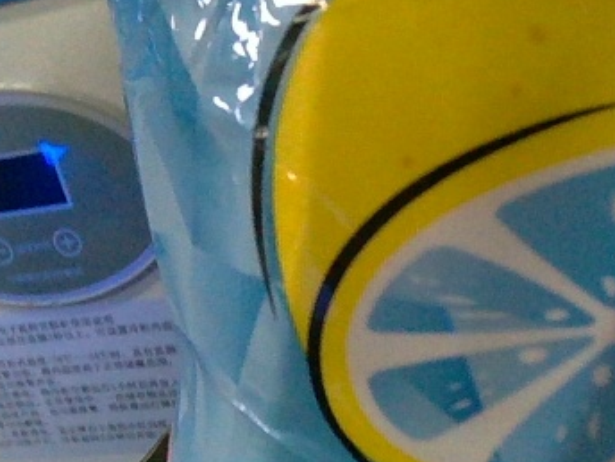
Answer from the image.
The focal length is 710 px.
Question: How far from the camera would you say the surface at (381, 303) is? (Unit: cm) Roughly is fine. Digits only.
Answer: 6

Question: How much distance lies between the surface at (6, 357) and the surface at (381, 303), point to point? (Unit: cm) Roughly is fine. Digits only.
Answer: 22

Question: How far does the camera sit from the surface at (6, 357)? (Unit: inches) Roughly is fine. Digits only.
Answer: 10

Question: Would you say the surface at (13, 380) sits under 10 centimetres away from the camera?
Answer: no

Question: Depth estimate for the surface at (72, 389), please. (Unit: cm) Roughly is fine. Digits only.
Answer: 25

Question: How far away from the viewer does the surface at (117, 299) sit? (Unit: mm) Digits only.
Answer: 229

